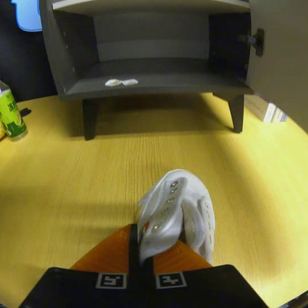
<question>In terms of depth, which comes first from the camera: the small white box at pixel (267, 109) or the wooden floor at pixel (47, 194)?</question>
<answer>The wooden floor, it seems.</answer>
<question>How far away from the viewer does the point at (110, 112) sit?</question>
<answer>448 mm from the camera.</answer>
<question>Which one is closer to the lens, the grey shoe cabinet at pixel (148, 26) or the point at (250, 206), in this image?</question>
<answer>The point at (250, 206) is closest.</answer>
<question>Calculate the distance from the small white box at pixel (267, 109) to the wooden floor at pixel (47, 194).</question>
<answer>Just about 526 mm.</answer>
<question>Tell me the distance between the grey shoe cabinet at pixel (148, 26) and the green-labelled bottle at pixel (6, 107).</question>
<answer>Somewhere around 470 mm.</answer>
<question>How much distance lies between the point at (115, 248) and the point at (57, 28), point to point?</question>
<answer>It comes to 347 mm.</answer>
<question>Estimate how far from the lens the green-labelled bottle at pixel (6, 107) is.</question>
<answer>314 mm.</answer>
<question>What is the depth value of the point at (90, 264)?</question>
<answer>Around 78 mm.</answer>
